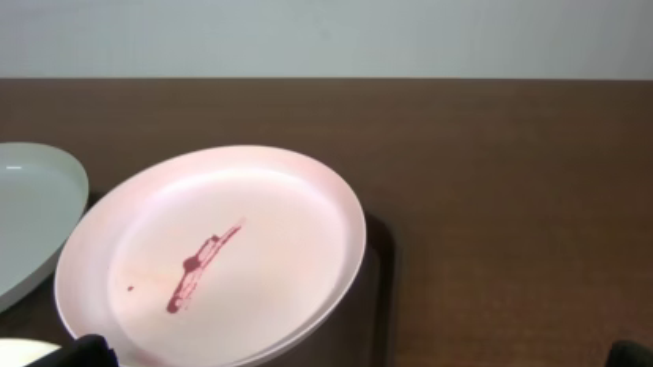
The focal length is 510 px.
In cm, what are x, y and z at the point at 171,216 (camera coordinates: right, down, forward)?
(-10.9, 2.3, 36.7)

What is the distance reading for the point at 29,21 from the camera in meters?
0.62

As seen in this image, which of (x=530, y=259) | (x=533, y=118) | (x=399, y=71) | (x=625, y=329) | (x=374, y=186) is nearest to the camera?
(x=625, y=329)

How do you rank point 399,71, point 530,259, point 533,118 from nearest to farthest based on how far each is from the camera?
point 530,259, point 533,118, point 399,71

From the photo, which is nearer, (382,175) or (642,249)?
(642,249)

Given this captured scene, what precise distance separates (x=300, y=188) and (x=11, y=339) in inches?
7.62

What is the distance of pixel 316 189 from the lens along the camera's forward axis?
37.0cm

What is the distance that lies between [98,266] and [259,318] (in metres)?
0.11

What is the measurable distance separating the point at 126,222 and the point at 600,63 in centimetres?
52.6

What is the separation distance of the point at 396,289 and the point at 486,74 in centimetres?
36.5

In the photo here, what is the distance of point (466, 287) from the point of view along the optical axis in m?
0.32

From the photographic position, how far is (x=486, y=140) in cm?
47.4

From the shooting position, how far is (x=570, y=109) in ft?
1.71

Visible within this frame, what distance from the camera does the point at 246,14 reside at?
1.929 feet

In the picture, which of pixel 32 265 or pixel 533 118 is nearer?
pixel 32 265

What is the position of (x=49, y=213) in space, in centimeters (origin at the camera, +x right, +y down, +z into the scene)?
(-20.0, 2.2, 38.2)

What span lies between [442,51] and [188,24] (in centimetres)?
29.6

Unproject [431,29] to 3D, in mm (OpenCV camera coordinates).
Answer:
(119, -175, 572)

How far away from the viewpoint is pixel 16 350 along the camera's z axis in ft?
0.89

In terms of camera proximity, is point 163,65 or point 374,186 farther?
point 163,65

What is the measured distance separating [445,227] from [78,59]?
511 mm

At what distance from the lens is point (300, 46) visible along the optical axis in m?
0.60

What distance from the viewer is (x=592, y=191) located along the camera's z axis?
0.40 m
